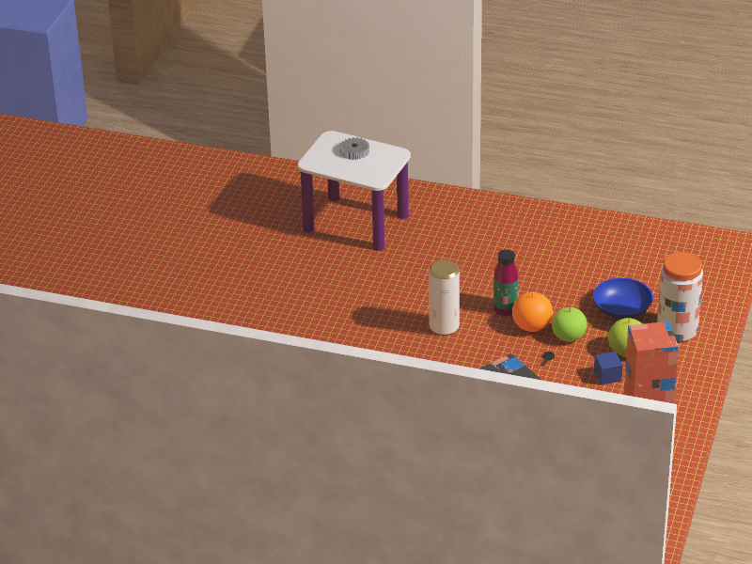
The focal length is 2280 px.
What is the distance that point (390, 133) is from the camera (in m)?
5.423

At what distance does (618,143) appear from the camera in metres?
5.763

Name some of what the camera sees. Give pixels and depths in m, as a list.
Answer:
- can [444, 297]: 3.994 m
- bowl [622, 297]: 4.120 m

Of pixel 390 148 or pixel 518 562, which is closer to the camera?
pixel 518 562

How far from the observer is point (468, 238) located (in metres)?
4.276

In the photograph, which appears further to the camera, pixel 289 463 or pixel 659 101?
pixel 659 101

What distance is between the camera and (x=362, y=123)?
5429 mm

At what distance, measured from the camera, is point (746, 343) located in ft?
16.832

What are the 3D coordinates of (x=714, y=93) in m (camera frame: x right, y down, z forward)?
(0.883, -0.491, 5.934)

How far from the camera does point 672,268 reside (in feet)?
12.940

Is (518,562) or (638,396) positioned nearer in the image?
(518,562)

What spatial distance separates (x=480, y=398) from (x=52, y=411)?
691 millimetres

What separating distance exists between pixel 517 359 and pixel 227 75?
2.277 meters

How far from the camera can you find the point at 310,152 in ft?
13.940

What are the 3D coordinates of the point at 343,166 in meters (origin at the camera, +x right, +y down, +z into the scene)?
(-0.060, -0.213, 4.211)

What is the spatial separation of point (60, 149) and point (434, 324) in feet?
3.099

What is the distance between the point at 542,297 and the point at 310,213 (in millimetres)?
508

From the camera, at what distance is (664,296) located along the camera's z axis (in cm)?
397.7
